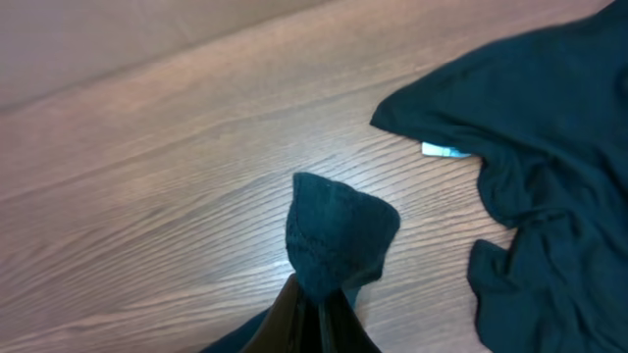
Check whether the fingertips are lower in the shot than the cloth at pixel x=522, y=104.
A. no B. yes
B.
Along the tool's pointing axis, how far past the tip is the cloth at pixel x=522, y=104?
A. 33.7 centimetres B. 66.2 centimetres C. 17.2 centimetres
A.
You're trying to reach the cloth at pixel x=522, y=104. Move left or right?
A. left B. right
B.
